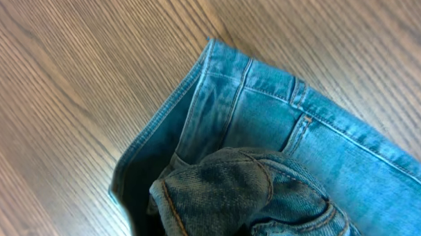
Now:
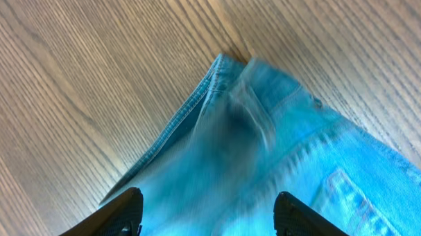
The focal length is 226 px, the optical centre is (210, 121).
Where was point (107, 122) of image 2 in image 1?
[102, 113]
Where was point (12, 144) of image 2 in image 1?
[11, 139]
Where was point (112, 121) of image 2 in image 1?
[107, 113]
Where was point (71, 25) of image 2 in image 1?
[64, 21]
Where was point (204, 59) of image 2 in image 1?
[193, 51]
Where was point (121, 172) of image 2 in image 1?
[117, 160]
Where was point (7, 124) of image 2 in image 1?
[5, 119]
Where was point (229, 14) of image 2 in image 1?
[215, 7]
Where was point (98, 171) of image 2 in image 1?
[96, 161]
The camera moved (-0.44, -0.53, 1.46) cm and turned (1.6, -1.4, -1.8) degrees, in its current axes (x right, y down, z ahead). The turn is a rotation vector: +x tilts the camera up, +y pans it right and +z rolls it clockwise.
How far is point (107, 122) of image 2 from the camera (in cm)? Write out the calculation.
Same point in image 1: (102, 113)
Lens distortion: small
With the camera's turn undone = (102, 113) rotated by (-1.6, 1.4, 1.8) degrees = (109, 116)
Parallax in y = 116 - 122 = -6 px, too small to triangulate
Depth ≈ 22.2 cm
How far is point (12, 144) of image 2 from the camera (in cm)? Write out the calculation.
Same point in image 1: (11, 139)
Lens distortion: small
With the camera's turn undone = (11, 139) rotated by (-1.6, 1.4, 1.8) degrees = (20, 139)
Parallax in x = 20 - 12 = 8 px, too small to triangulate
Depth ≈ 24.5 cm
